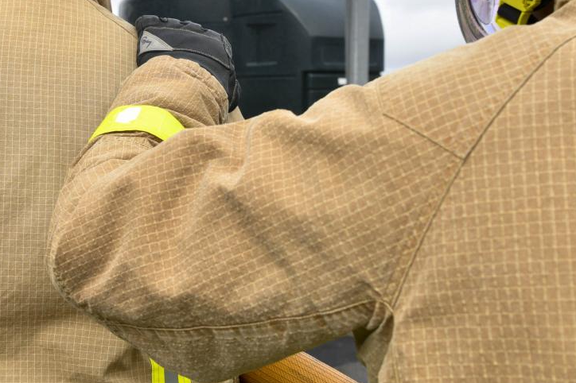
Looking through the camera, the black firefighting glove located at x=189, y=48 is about 1.544 meters away.
